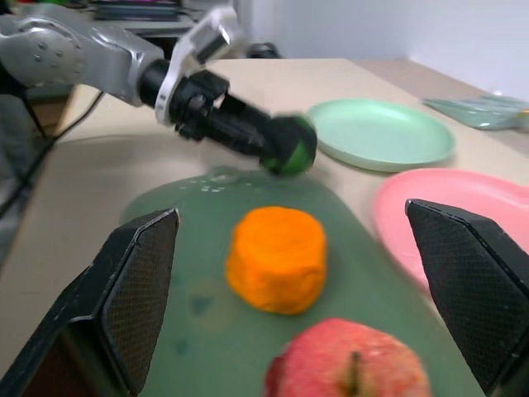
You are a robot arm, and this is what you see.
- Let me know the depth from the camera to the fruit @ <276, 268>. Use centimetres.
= 19.4
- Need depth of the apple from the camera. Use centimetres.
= 13.8
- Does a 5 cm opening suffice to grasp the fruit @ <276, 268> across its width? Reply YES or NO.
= NO
